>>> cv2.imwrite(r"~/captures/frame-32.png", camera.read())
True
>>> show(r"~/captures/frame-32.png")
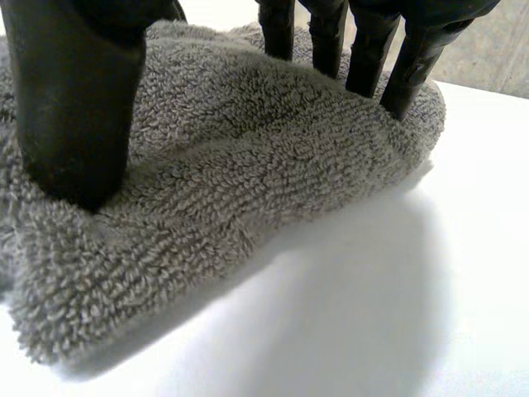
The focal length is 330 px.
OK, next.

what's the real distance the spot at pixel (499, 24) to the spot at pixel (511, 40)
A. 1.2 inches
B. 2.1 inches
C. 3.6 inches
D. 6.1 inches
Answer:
A
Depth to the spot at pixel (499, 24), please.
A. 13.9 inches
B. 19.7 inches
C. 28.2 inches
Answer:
B
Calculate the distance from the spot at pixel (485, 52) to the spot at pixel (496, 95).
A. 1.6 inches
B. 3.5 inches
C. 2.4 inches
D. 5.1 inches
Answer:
B
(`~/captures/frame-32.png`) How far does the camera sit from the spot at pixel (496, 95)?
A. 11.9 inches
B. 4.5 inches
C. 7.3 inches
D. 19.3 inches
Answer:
D
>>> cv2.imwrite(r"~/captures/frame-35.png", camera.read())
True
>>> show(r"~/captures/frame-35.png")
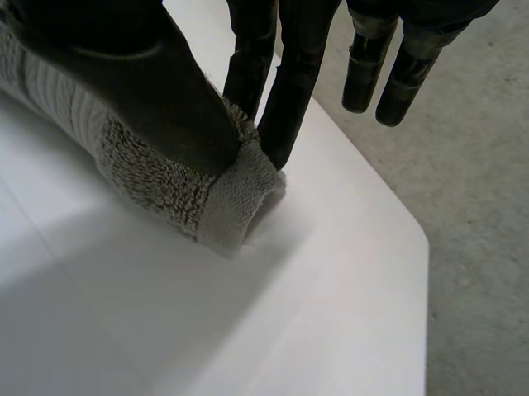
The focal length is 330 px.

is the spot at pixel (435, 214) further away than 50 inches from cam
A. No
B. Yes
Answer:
A
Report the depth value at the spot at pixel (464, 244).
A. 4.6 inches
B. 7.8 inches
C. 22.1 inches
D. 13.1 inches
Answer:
C
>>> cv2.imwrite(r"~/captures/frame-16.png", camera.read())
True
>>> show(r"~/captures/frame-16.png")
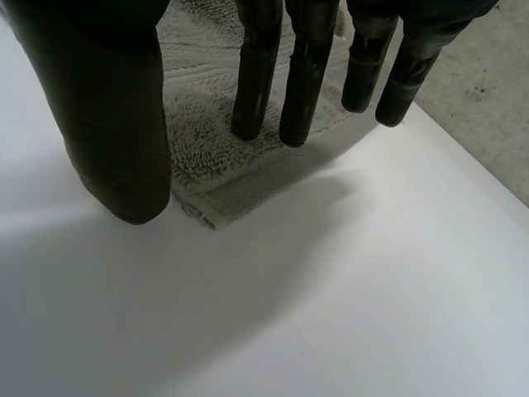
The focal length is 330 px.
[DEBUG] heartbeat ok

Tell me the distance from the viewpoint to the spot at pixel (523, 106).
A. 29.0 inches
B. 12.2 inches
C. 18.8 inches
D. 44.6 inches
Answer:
C
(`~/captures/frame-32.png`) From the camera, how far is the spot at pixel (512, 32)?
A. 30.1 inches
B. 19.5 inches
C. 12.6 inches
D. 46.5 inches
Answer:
B
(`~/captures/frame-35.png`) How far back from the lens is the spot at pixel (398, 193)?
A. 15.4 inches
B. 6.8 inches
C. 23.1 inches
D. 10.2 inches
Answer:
C
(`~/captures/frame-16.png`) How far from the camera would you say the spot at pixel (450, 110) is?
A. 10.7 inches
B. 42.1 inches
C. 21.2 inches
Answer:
C
